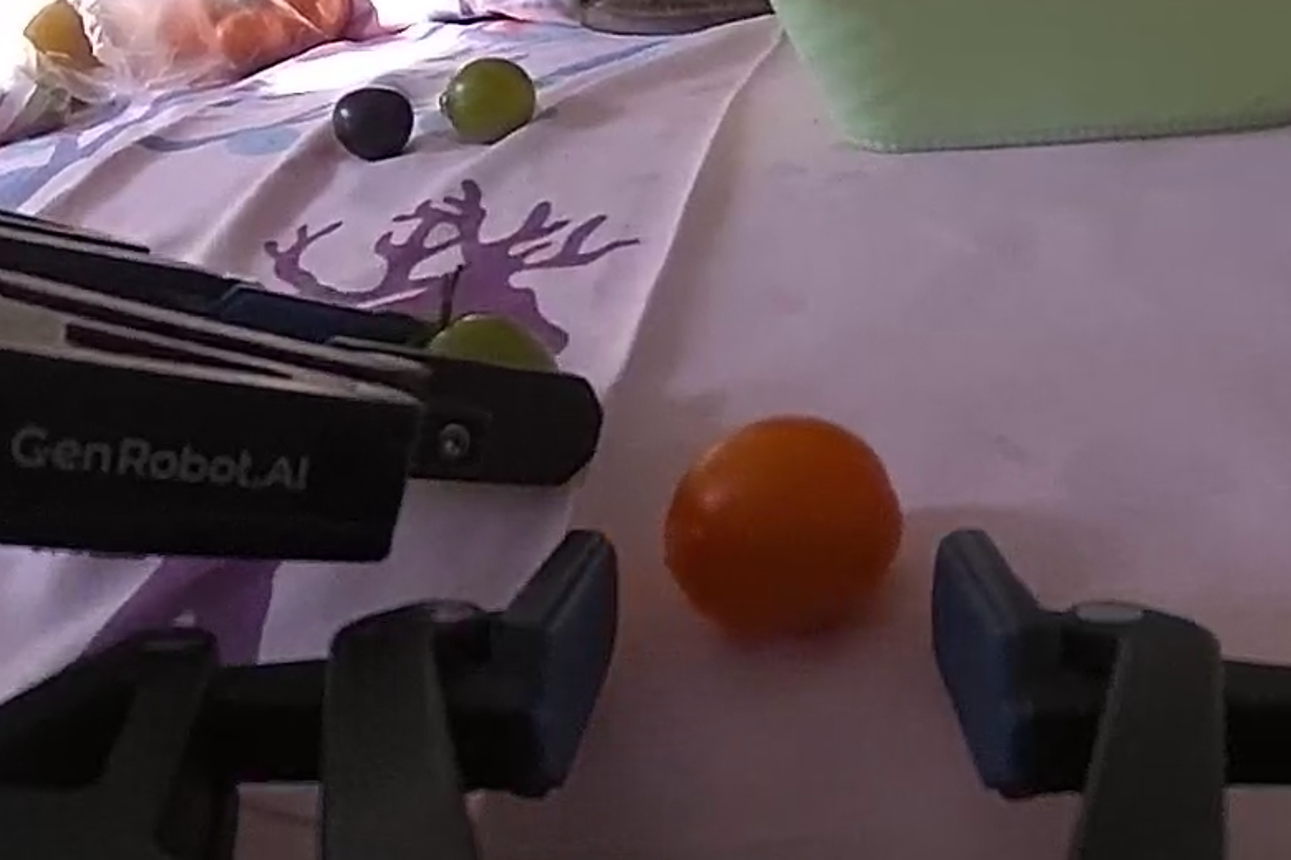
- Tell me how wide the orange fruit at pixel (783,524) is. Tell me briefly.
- Somewhere near 0.03 metres.
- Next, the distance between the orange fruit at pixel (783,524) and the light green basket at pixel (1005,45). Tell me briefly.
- Estimated: 0.18 metres.
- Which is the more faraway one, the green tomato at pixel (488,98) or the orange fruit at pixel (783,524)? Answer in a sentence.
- The green tomato is deeper.
